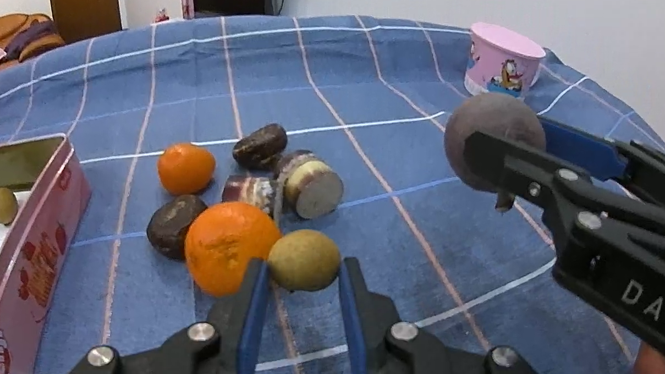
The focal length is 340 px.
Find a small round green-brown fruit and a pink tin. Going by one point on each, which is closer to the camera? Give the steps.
Small round green-brown fruit: at (304, 259), depth ≈ 11.6 cm
Pink tin: at (503, 59), depth ≈ 31.3 cm
Comparison: 11.6 < 31.3
Answer: small round green-brown fruit
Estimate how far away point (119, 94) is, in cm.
32.9
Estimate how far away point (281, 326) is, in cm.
14.6
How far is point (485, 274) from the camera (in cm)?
16.7
